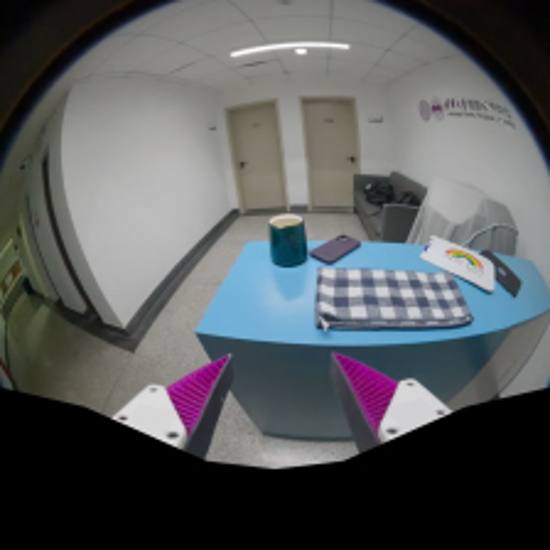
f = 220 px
Operator: Depth comparison between pixel (160, 413) and pixel (344, 109): which is farther?
Robot: Pixel (344, 109)
Operator: pixel (148, 278) vs pixel (212, 259), which is further away
Robot: Pixel (212, 259)
Operator: Could you check which is nearer to the camera, pixel (197, 170) or pixel (109, 344)?
Robot: Pixel (109, 344)
